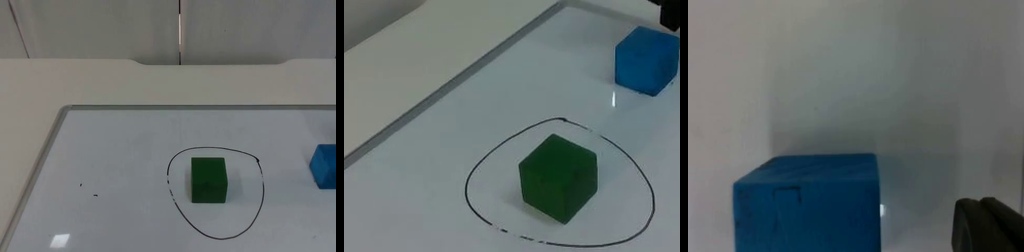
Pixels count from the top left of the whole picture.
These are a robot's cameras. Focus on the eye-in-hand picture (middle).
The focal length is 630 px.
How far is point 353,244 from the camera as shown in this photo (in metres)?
0.564

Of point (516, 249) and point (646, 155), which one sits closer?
point (516, 249)

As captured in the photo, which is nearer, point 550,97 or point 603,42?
point 550,97

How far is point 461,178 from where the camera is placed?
0.611 m

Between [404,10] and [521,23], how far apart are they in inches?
7.94

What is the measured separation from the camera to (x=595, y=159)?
1.783ft

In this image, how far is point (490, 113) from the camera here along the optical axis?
0.683 metres

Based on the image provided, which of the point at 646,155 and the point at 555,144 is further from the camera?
the point at 646,155

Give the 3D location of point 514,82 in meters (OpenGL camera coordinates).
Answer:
(0.002, 0.050, -0.721)

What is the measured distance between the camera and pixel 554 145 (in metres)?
0.552

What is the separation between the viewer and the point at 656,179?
0.581 metres

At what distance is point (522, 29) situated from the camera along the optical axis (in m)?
0.806

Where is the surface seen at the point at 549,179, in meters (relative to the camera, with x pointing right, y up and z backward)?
(0.031, -0.044, -0.523)

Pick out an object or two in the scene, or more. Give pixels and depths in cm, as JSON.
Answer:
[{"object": "blue cube", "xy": [648, 61], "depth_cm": 64.5}]

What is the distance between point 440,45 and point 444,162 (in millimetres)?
228

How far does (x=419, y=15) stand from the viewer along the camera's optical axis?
0.878 m

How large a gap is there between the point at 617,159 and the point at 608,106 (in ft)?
0.270

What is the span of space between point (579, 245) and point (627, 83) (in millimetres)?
219
